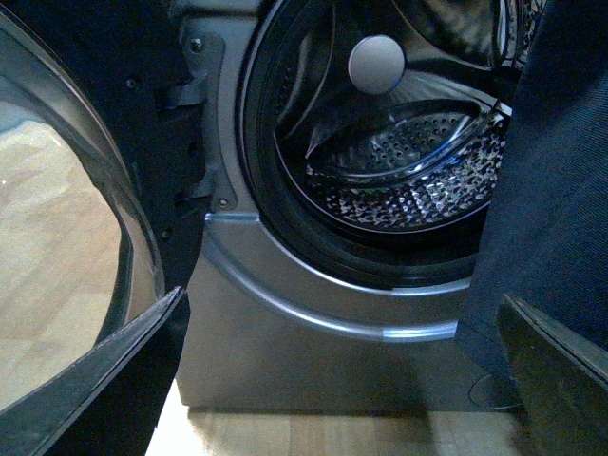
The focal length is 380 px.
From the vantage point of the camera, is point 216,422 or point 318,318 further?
point 216,422

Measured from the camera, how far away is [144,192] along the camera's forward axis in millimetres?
272

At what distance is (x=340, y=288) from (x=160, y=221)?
9.04 inches

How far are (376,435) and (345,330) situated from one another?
0.226 meters

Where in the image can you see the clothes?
(560, 190)

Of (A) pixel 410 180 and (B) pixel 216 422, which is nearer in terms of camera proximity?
(B) pixel 216 422

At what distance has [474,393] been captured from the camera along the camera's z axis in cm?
56.3

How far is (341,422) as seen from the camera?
0.599m

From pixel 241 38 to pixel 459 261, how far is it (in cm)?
33.7

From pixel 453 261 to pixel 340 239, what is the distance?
137 mm

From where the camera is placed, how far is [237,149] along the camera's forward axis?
1.164 ft

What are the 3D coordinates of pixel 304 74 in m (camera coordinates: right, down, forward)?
(0.002, -0.299, 0.710)

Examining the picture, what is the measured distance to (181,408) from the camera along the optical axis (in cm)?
60.6

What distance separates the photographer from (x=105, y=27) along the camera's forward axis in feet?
0.707

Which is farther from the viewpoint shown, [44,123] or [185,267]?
[185,267]

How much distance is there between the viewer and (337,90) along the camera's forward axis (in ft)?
2.416

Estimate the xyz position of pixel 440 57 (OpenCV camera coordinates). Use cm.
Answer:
(25.8, -33.2, 71.0)

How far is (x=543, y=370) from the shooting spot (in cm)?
8.2
